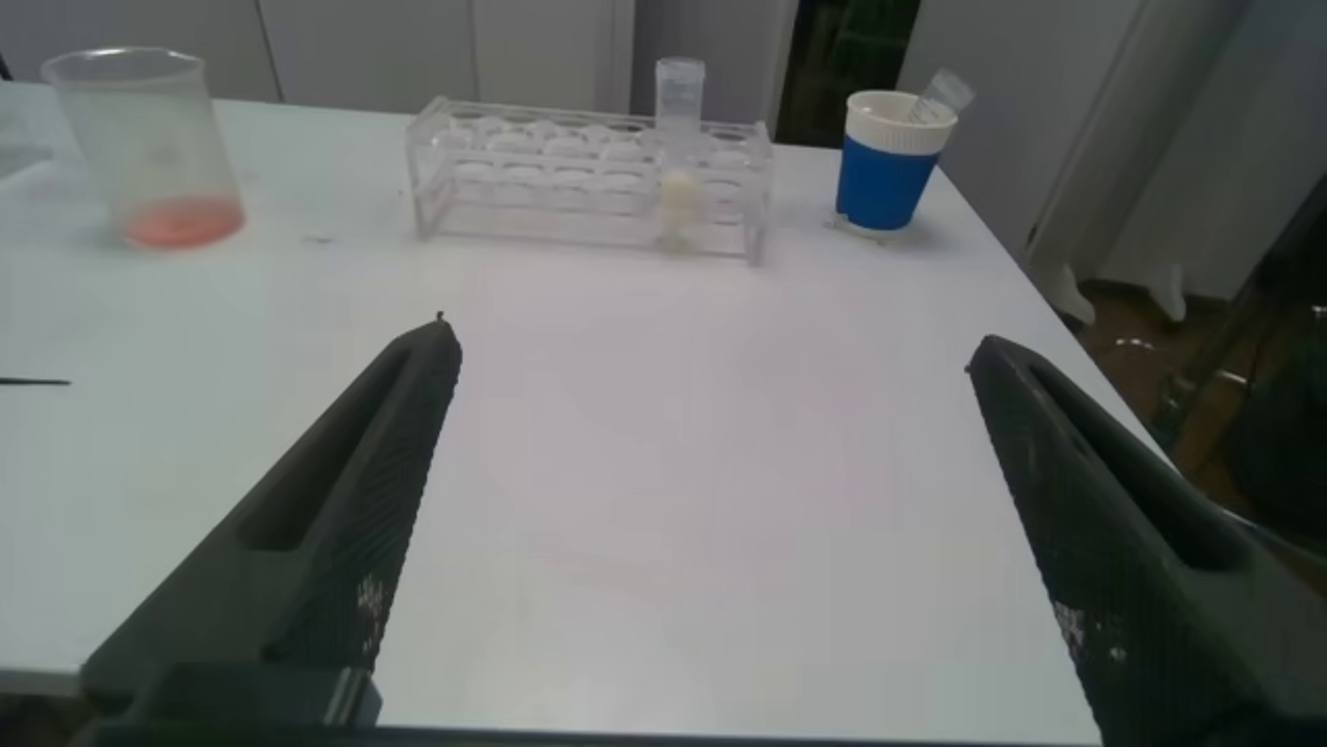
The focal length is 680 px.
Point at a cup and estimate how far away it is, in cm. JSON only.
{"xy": [892, 146], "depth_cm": 46.2}
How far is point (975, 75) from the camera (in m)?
1.396
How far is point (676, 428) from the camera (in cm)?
33.3
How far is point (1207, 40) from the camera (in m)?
1.427
